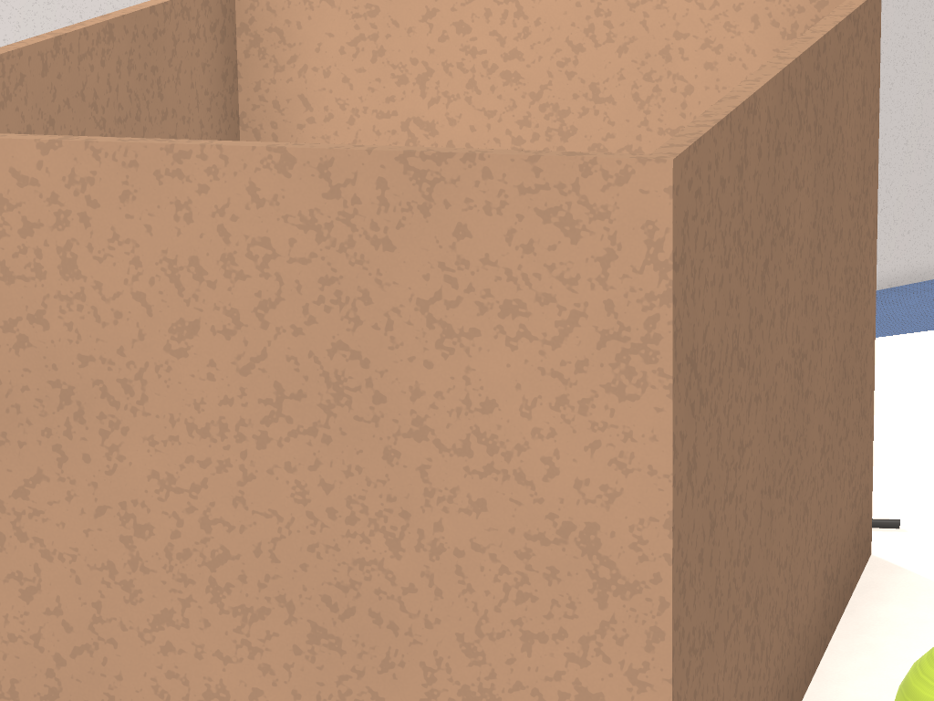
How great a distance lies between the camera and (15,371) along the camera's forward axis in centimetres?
78.1

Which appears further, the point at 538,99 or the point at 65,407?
the point at 538,99

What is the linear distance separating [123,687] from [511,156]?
18.8cm

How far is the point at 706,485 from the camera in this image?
30.82 inches

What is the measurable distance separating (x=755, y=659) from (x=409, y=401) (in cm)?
17.9

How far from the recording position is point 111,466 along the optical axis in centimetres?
78.0

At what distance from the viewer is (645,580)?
746mm

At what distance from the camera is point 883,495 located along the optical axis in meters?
1.20

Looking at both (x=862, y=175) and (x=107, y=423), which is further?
(x=862, y=175)

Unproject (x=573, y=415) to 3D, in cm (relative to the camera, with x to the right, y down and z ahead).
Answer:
(2.7, 1.7, 74.1)

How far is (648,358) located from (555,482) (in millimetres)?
42

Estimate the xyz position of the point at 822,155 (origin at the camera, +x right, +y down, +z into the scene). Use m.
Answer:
(0.117, -0.064, 0.953)

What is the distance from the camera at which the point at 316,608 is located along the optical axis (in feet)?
2.54

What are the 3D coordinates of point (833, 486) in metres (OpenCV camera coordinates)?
(0.129, 0.048, 1.015)

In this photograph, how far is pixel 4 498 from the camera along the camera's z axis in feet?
2.60

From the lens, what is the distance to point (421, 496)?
757mm

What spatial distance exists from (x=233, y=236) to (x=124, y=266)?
0.106 ft

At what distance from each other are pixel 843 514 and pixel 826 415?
0.210 feet

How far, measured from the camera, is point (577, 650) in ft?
2.48

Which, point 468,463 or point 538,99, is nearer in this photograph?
point 468,463

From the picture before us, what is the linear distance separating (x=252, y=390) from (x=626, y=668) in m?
0.12
